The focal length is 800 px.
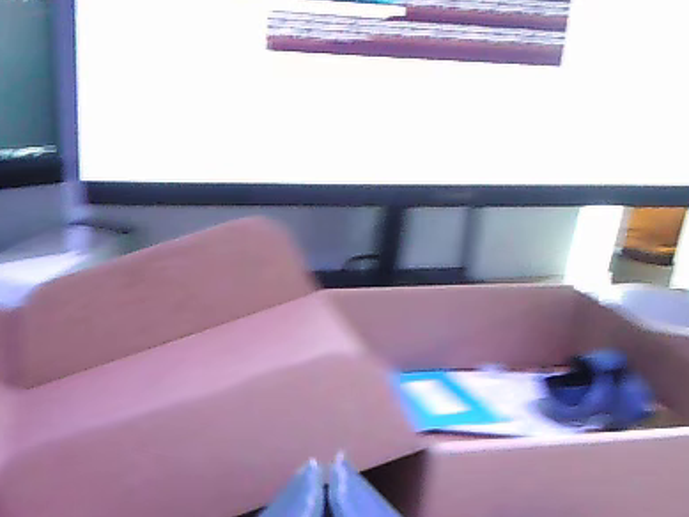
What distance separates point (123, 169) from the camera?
1.757 ft

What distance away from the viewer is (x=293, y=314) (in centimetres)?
50.7

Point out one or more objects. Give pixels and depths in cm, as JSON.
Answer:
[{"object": "box", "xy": [606, 484], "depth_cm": 38.8}]

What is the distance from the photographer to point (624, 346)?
546 mm

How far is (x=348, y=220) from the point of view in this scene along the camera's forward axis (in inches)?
28.91

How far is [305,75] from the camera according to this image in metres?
0.558

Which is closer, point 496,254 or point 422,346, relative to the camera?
point 422,346

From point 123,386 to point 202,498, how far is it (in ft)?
0.530

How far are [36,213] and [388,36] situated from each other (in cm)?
30.2

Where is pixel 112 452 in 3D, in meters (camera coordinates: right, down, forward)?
(-0.093, 0.078, 0.313)

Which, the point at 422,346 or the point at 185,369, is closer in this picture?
the point at 185,369

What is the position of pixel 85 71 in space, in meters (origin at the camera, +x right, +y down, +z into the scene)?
(-0.164, -0.118, 0.513)

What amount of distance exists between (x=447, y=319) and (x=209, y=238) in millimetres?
179

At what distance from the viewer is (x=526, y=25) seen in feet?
1.972

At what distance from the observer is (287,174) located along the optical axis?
574mm

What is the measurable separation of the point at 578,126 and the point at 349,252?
0.225 metres

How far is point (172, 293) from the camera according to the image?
0.500m

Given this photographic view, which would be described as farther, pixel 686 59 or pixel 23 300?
pixel 686 59
